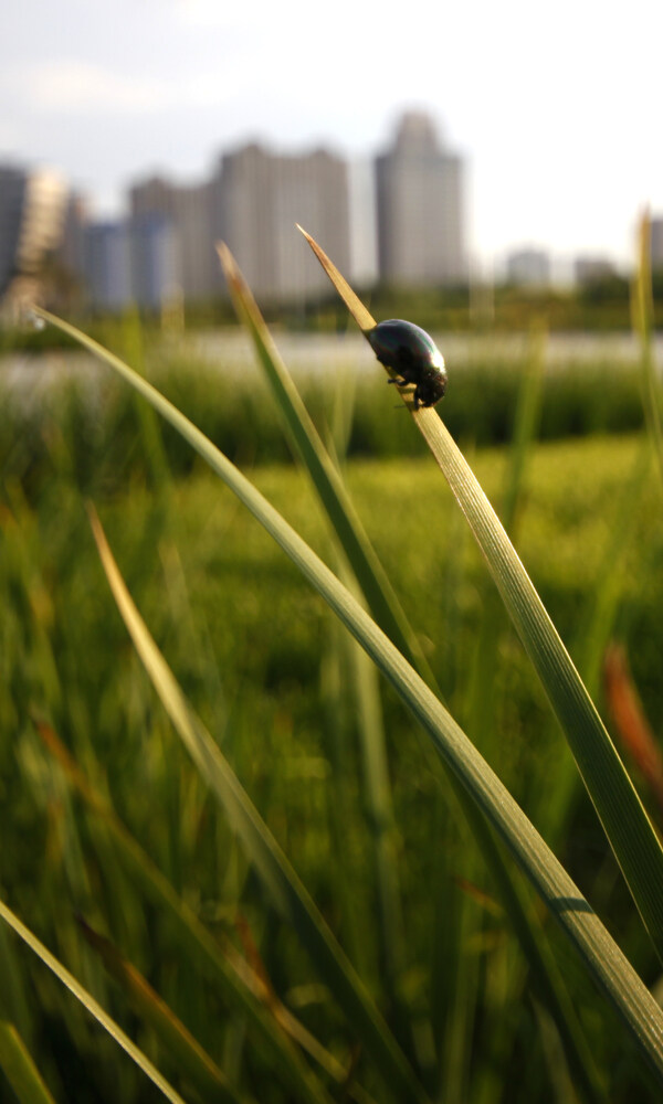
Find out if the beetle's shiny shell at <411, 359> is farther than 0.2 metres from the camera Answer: no
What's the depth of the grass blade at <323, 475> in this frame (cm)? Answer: Maybe 12.4 centimetres.
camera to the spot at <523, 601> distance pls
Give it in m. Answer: Estimated at 0.099 metres.
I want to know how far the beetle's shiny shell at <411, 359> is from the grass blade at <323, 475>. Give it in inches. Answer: Straight line: 0.6 inches.
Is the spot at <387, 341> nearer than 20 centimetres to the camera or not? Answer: yes
